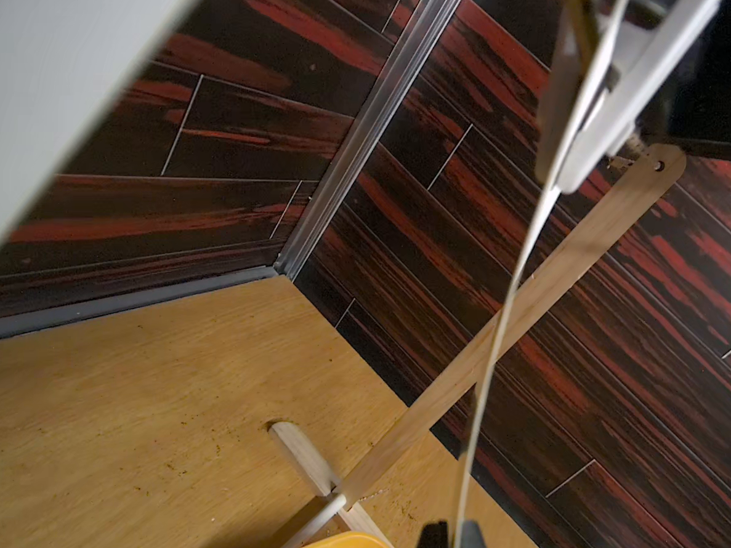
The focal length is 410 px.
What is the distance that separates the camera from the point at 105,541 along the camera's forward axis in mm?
351

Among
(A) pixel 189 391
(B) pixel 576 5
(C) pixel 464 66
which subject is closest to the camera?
(B) pixel 576 5

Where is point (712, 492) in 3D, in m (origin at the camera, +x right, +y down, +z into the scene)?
(0.479, 0.282, 0.474)

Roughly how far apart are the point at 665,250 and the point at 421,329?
0.36 meters

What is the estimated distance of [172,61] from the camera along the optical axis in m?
0.39

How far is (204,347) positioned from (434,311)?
0.32 m

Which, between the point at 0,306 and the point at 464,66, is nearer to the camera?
the point at 0,306

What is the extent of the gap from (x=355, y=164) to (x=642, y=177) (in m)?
0.47

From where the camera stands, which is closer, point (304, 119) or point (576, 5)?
point (576, 5)

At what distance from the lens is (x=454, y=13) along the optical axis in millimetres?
564

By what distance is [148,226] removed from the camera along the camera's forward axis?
0.51 metres

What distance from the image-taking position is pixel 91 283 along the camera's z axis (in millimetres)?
512

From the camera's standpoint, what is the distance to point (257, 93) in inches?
18.69

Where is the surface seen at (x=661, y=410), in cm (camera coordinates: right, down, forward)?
(40.6, 17.5, 49.3)

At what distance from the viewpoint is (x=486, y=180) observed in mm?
574

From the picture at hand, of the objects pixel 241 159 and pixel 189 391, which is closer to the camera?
pixel 189 391

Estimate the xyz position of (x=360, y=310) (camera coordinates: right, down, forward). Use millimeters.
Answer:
(-1, 60, 719)

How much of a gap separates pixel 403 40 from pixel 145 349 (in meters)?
0.47

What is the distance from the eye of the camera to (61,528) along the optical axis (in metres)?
0.35

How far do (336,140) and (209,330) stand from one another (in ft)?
0.98

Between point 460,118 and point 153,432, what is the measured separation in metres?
0.50

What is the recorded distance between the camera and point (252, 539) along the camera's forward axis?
399 millimetres

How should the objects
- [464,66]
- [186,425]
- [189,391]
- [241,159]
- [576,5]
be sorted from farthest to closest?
[464,66] > [241,159] > [189,391] > [186,425] > [576,5]
